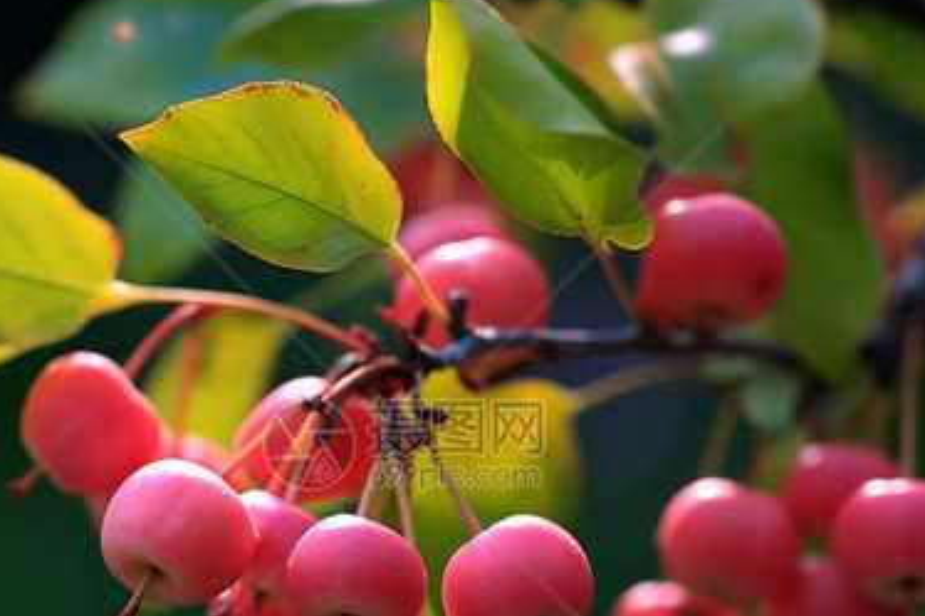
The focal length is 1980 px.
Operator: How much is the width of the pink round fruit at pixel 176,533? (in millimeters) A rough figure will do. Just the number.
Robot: 16
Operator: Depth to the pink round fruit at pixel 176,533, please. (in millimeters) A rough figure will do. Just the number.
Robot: 216
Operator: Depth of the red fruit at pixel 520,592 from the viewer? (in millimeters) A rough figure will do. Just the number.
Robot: 219
